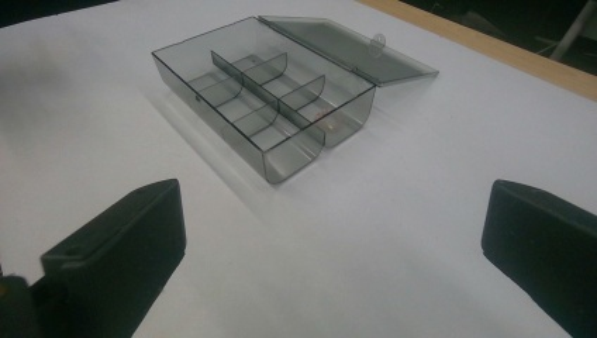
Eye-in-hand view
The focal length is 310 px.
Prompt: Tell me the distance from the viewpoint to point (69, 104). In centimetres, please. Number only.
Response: 31.5

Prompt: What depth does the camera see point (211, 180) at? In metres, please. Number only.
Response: 0.251

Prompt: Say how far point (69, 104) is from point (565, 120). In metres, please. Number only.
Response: 0.506

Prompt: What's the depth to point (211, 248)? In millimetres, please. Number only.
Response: 212

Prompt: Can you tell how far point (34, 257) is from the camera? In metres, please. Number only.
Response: 0.206

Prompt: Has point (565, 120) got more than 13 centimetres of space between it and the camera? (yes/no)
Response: Yes

